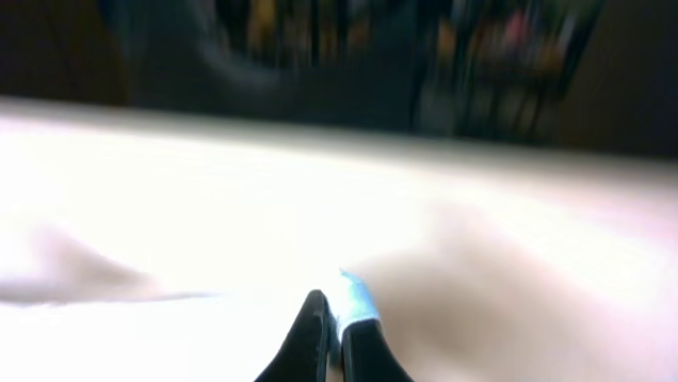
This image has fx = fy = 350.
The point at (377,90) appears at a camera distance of 39 centimeters.
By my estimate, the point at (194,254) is 43 centimeters from the camera.
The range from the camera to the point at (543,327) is 38 centimeters.
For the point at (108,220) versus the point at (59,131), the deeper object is the point at (108,220).
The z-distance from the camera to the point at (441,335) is 42 centimeters.
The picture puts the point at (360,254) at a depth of 38 centimeters.
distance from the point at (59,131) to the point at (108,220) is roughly 12 centimeters
